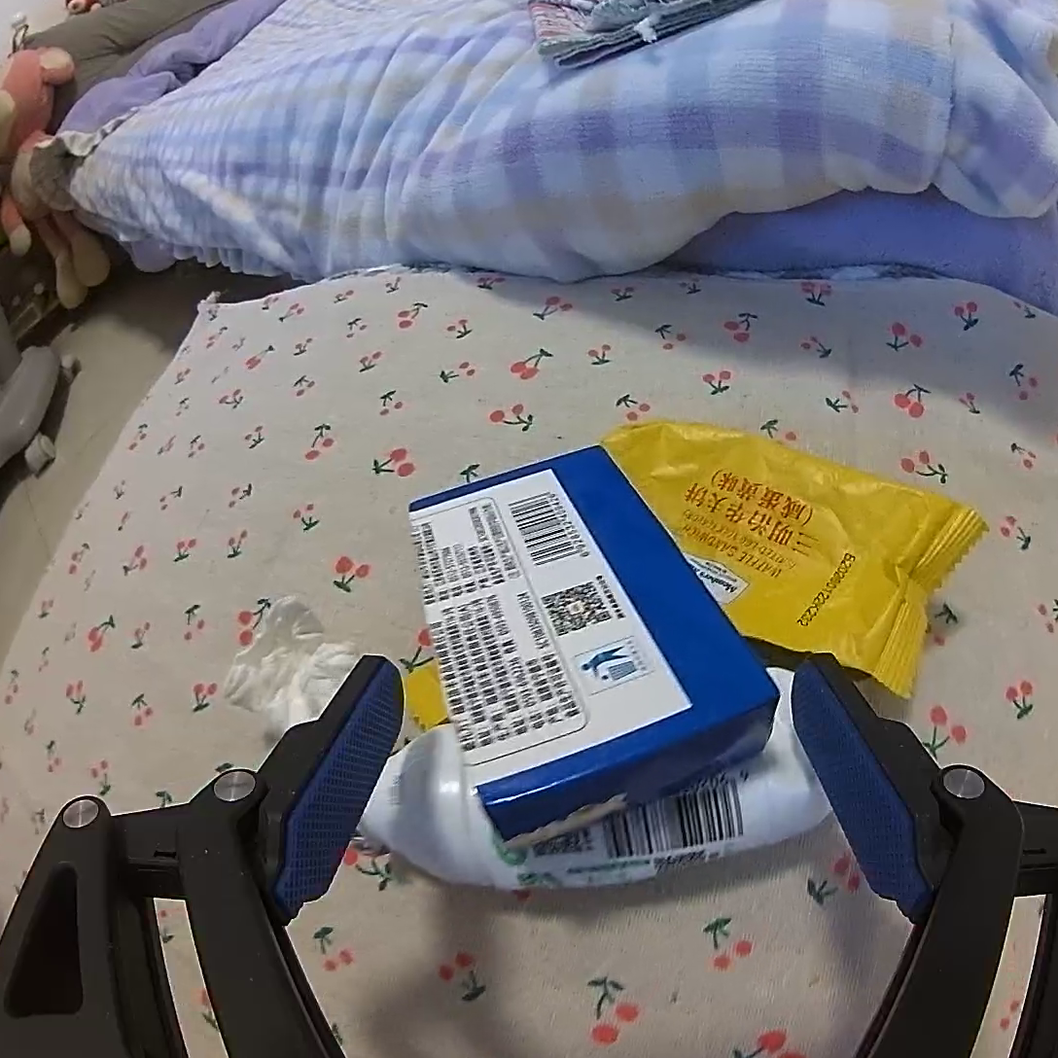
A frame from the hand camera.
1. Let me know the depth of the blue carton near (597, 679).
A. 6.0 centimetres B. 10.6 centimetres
B
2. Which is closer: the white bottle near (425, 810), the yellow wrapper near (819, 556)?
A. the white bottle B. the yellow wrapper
A
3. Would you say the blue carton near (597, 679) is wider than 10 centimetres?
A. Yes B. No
B
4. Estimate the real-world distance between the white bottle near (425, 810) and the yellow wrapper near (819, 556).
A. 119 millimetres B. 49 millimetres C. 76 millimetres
A
